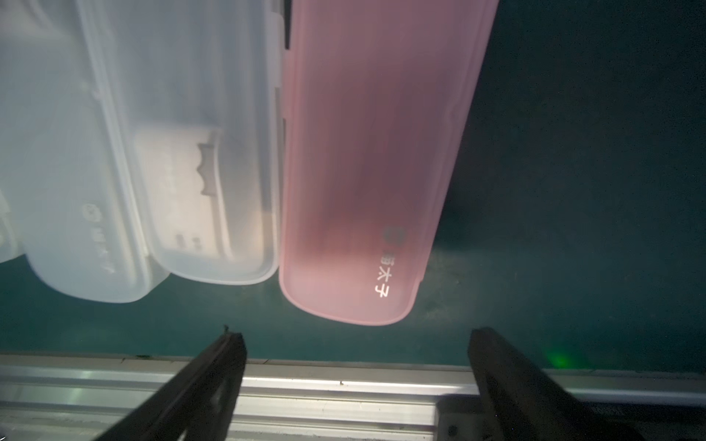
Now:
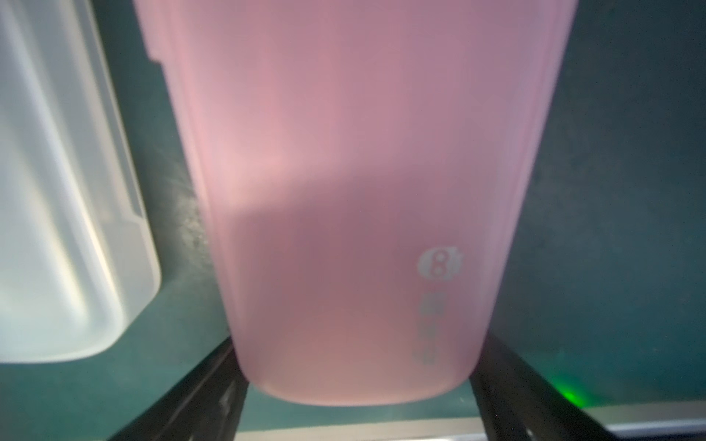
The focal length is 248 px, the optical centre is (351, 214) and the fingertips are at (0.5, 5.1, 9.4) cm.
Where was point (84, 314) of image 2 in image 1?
[262, 258]
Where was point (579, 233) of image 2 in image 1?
[543, 231]
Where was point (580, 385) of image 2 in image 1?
[569, 353]
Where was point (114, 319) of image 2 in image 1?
[274, 261]
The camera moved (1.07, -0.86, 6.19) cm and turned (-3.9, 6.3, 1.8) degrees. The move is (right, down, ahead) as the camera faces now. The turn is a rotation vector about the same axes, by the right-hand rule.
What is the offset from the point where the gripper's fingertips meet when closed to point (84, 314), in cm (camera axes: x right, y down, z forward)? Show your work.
In image 1: (262, 258)
Lens distortion: small
Without the rotation = (262, 258) rotated by (3.9, -6.3, -1.8) degrees = (232, 246)
Parallax in x = 232 - 84 = 148 px
Pixels from centre = 232 - 351 = -119 px
Depth = (focal length · move right - pixels from centre · move ahead) / parallax = (248 · 1.07 - (-119) · 6.19) / 148 = (265.36 - (-736.61)) / 148 = 1001.97 / 148 = 6.8 cm
Right of the camera = (x - centre x) · depth / focal length = (84 - 351) · 6.8 / 248 = -7.3 cm
Down from the camera = (y - centre y) · depth / focal length = (314 - 214) · 6.8 / 248 = 2.7 cm
Offset = (right, down, depth) - fingertips = (-7.3, 2.7, 6.8) - (0.5, 5.1, 9.4) = (-7.8, -2.4, -2.6) cm
Between the fingers? no
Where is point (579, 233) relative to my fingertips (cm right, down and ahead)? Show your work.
In image 1: (543, 231)
Lens distortion: small
Without the rotation = (543, 231) rotated by (3.9, -6.3, -1.8) degrees = (503, 208)
Parallax in x = 503 - 579 = -76 px
Pixels from centre = 503 - 351 = 152 px
Depth = (focal length · move right - pixels from centre · move ahead) / parallax = (248 · 1.07 - 152 · 6.19) / (-76) = (265.36 - 940.88) / (-76) = -675.52 / (-76) = 8.9 cm
Right of the camera = (x - centre x) · depth / focal length = (579 - 351) · 8.9 / 248 = 8.2 cm
Down from the camera = (y - centre y) · depth / focal length = (233 - 214) · 8.9 / 248 = 0.7 cm
Offset = (right, down, depth) - fingertips = (8.2, 0.7, 8.9) - (0.5, 5.1, 9.4) = (7.7, -4.4, -0.5) cm
Between the fingers? no
